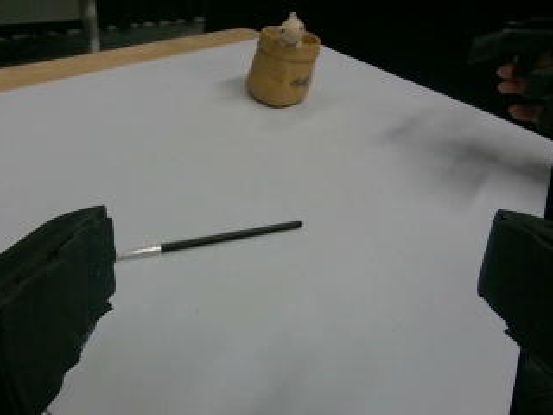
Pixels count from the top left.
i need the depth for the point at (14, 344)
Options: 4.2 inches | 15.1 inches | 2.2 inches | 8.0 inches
2.2 inches
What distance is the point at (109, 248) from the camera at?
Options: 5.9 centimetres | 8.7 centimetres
8.7 centimetres
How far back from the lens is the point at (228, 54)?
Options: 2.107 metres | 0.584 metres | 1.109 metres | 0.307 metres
0.584 metres
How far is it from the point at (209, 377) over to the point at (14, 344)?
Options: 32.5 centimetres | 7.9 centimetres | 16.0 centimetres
16.0 centimetres
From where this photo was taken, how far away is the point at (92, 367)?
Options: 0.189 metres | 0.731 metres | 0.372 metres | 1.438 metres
0.189 metres
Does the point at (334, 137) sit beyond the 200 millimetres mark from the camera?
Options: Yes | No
Yes
